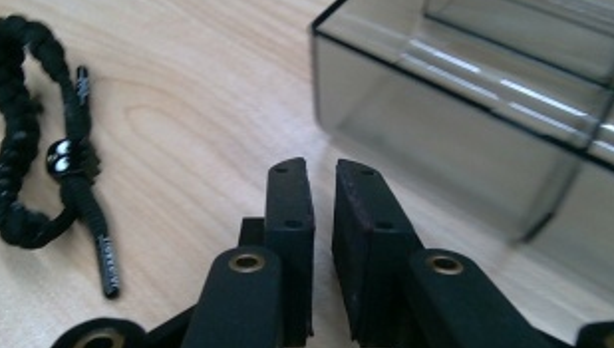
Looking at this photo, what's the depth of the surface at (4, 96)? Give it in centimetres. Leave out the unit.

13.2

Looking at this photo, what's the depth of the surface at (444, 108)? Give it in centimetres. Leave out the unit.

9.0

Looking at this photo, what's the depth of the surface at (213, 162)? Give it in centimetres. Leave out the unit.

13.2

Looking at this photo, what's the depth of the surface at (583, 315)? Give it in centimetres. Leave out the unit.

10.5

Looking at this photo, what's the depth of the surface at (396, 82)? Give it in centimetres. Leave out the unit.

9.2

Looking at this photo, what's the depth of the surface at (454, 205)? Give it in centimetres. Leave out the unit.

12.2

